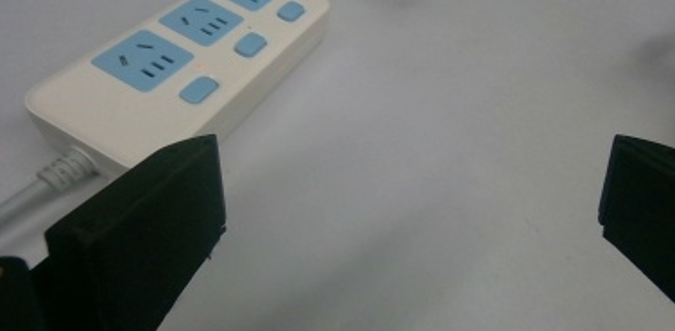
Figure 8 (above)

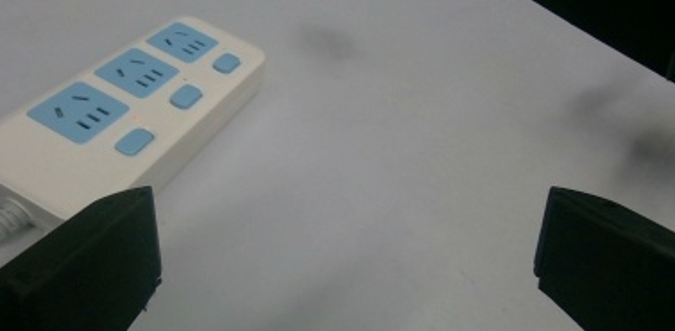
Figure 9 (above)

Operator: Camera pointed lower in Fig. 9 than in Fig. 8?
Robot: No.
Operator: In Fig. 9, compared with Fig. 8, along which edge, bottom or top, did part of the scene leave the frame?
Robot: Bottom.
